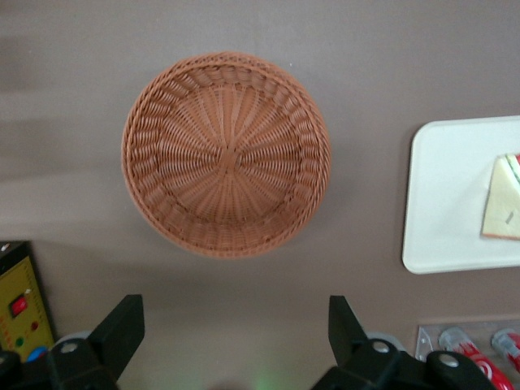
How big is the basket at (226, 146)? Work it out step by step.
Physical size ≈ 29.1 cm
Edge pixels: (122, 155), (330, 155)
Apparent size = 330 - 122 = 208 px
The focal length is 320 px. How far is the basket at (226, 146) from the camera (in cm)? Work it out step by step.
Distance from the camera = focal length · physical size / apparent size = 320 · 29.1 / 208 = 44.8 cm
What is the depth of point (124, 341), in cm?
12.8
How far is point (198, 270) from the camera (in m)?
0.560
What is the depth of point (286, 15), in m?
0.436
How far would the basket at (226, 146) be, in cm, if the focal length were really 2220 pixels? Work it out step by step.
Distance from the camera = focal length · physical size / apparent size = 2220 · 29.1 / 208 = 310.6 cm
